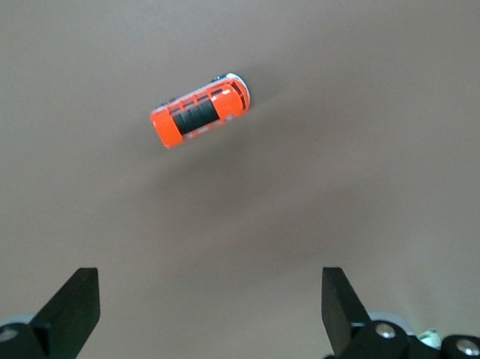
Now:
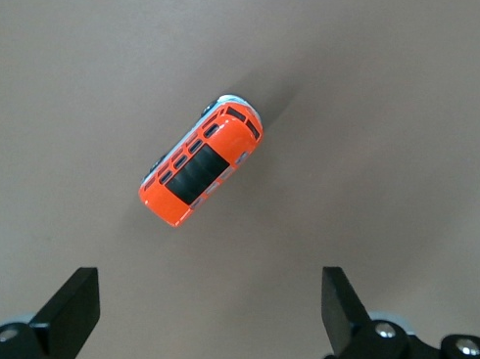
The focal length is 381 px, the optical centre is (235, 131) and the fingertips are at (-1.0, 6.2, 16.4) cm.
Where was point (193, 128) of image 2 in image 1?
[204, 87]
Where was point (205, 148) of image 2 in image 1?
[208, 102]
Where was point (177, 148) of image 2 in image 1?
[189, 95]
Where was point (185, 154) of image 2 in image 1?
[193, 101]
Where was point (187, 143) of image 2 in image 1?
[197, 94]
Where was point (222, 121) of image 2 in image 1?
[226, 89]
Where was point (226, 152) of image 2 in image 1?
[221, 110]
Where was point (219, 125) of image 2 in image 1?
[223, 91]
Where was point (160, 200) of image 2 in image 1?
[164, 124]
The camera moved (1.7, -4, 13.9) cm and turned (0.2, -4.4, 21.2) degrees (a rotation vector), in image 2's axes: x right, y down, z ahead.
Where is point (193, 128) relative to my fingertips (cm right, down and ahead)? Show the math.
In image 1: (204, 87)
Lens distortion: small
Corrected for the turn = (204, 87) rotated by (-0.2, 4.4, -21.2) degrees = (219, 97)
Shift in y = 97 − 128 = -31 px
Pixels from centre = 97 − 131 = -34 px
Depth = (focal length × move down − pixels from centre × move ahead) / shift = (381 × (-4) − (-34) × 13.9) / (-31) = (-1524 − (-472.6)) / (-31) = -1051.4 / (-31) = 33.9 cm
Right of the camera = (x − centre x) × depth / focal length = (193 − 235) × 33.9 / 381 = -3.7 cm
Down from the camera = (y − centre y) × depth / focal length = (128 − 131) × 33.9 / 381 = -0.3 cm
Offset = (right, down, depth) − fingertips = (-3.7, -0.3, 33.9) − (-1.0, 6.2, 16.4) = (-2.7, -6.5, 17.5) cm
Between the fingers? no
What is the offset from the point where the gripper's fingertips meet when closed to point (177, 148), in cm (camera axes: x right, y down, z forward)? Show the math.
In image 1: (189, 95)
Lens distortion: small
Corrected for the turn = (189, 95) rotated by (-0.2, 4.4, -21.2) degrees = (208, 110)
Shift in y = 110 − 148 = -38 px
Pixels from centre = 110 − 131 = -21 px
Depth = (focal length × move down − pixels from centre × move ahead) / shift = (381 × (-4) − (-21) × 13.9) / (-38) = (-1524 − (-291.9)) / (-38) = -1232.1 / (-38) = 32.4 cm
Right of the camera = (x − centre x) × depth / focal length = (177 − 235) × 32.4 / 381 = -4.9 cm
Down from the camera = (y − centre y) × depth / focal length = (148 − 131) × 32.4 / 381 = 1.4 cm
Offset = (right, down, depth) − fingertips = (-4.9, 1.4, 32.4) − (-1.0, 6.2, 16.4) = (-3.9, -4.8, 16.0) cm
Between the fingers? no
